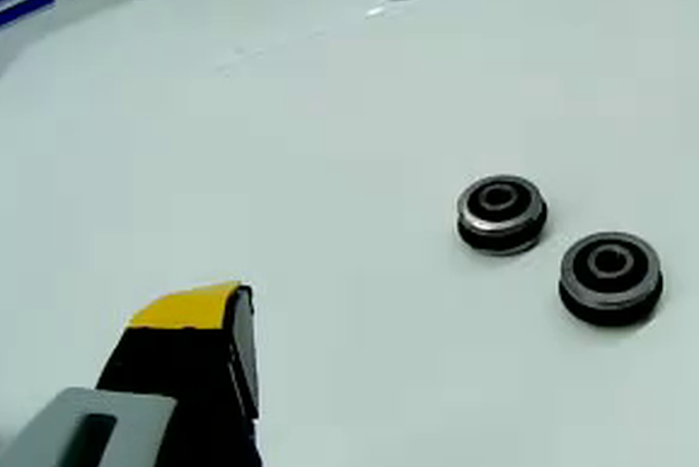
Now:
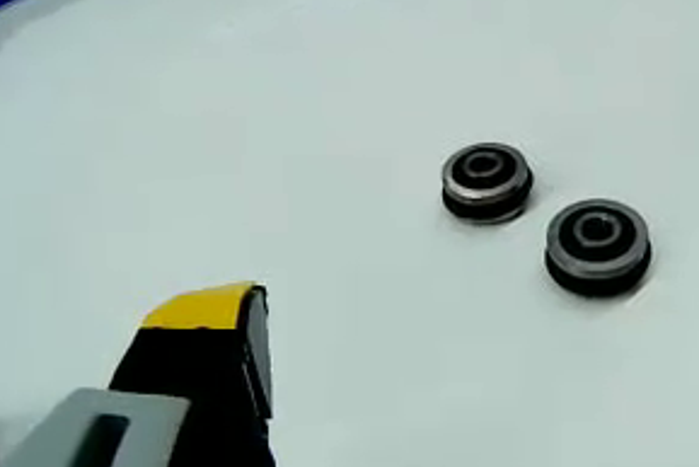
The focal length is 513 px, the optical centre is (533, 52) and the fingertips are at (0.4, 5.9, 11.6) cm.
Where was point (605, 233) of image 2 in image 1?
[618, 265]
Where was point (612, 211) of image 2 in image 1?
[625, 243]
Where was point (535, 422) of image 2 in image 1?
[547, 445]
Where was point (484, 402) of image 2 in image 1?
[496, 426]
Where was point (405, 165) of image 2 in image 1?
[416, 195]
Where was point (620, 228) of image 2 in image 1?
[632, 260]
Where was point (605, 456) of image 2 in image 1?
out of view
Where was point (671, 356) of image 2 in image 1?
[681, 382]
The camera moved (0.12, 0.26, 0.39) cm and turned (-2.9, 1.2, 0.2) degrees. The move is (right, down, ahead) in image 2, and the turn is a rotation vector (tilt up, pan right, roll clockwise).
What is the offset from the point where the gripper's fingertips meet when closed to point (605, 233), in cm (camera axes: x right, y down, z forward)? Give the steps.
In image 1: (618, 265)
Lens distortion: too large to triangulate
Estimated depth ≈ 20.1 cm
Right of the camera ≈ 3.0 cm
Down from the camera ≈ 7.5 cm
From the fingertips = (right, down, depth) - fingertips = (3.0, 7.5, 20.1) - (0.4, 5.9, 11.6) = (2.6, 1.6, 8.5) cm
Is that point where the fingertips would close? no
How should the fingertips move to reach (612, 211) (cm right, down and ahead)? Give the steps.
In image 1: (625, 243)
Lens distortion: small
Corrected for the turn = (625, 243) rotated by (2.9, -1.2, -0.2) degrees = (613, 213)
Disparity in y = 213 - 211 = 2 px, too small to triangulate
Estimated depth ≈ 21.1 cm
Right of the camera ≈ 3.4 cm
Down from the camera ≈ 6.8 cm
From the fingertips = (right, down, depth) - fingertips = (3.4, 6.8, 21.1) - (0.4, 5.9, 11.6) = (3.0, 0.9, 9.5) cm
Is that point where the fingertips would close? no
